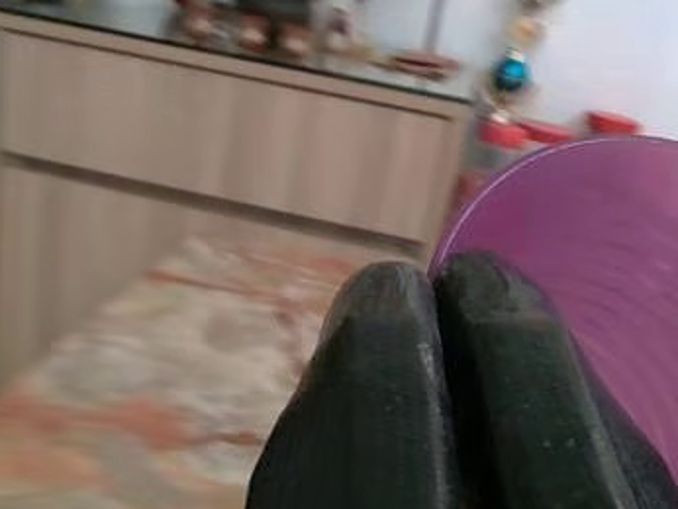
Does the spot at pixel (51, 259) lie beyond 20 in of the camera?
yes
Does the spot at pixel (310, 153) lie beyond 30 in of the camera?
yes
Does the spot at pixel (677, 390) lie beyond 10 in of the camera?
no
